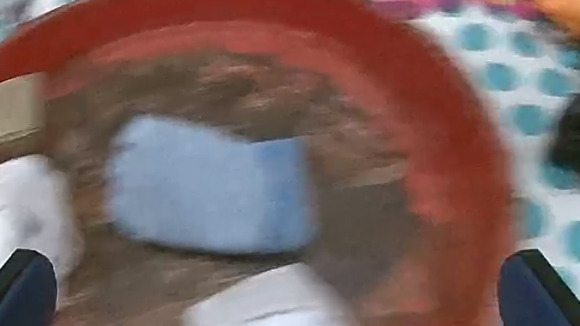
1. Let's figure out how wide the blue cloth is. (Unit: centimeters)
Somewhere near 5.6 cm.
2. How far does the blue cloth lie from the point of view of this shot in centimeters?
That's 23.0 cm.
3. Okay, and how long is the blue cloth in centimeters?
About 9.9 cm, I think.
